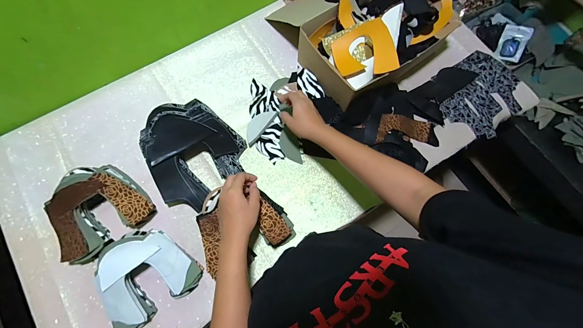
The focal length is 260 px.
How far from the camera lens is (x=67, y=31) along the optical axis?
498mm

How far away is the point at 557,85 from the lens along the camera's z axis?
2.580 ft

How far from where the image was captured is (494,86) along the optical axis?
2.100 feet

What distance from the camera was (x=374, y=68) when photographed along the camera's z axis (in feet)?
1.824

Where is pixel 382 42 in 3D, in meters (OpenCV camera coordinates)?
(0.190, -0.253, 0.539)

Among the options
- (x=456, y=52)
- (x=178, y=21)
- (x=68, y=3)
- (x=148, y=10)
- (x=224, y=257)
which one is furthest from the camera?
(x=456, y=52)

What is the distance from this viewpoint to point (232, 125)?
620mm

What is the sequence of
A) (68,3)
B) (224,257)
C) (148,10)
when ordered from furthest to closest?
(148,10), (68,3), (224,257)

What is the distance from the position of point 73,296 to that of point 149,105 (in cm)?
42.9

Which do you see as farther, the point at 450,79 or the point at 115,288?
the point at 450,79

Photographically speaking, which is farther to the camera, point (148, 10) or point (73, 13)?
point (148, 10)

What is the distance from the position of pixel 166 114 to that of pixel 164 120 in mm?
13

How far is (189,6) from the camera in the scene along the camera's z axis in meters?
0.580

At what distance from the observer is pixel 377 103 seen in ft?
2.044

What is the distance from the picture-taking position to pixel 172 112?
1.726ft

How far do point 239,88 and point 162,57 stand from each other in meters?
0.215

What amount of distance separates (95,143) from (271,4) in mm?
569

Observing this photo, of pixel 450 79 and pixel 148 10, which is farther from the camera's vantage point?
pixel 450 79

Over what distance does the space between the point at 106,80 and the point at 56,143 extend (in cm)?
18.4

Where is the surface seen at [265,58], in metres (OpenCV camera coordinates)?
(-0.068, -0.277, 0.675)

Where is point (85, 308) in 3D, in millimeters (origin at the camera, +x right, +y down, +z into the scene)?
(-400, 280, 501)

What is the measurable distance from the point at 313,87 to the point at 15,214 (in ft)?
2.282

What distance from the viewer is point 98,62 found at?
1.956 feet
